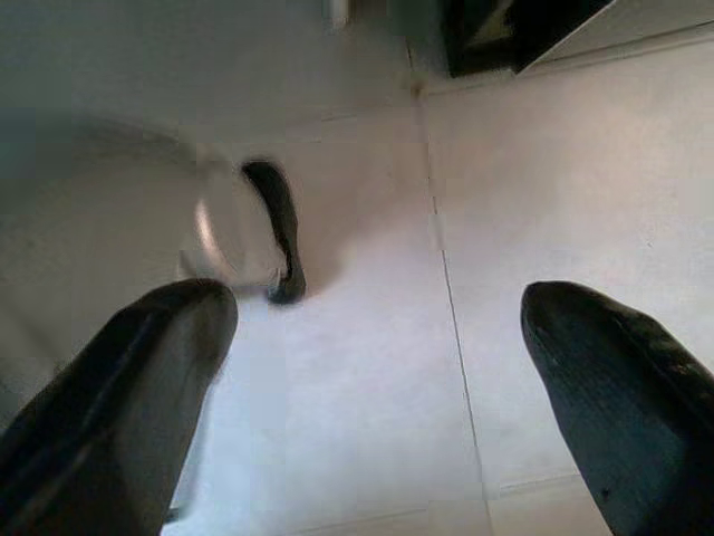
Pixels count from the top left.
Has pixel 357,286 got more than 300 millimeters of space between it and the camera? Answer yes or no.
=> Yes
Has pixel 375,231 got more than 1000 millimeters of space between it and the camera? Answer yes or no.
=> No
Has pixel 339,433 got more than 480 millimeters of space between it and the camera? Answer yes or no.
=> Yes
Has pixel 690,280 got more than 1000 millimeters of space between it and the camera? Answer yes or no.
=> No
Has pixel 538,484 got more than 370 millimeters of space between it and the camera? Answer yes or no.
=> Yes
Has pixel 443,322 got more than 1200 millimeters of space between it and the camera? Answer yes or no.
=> No
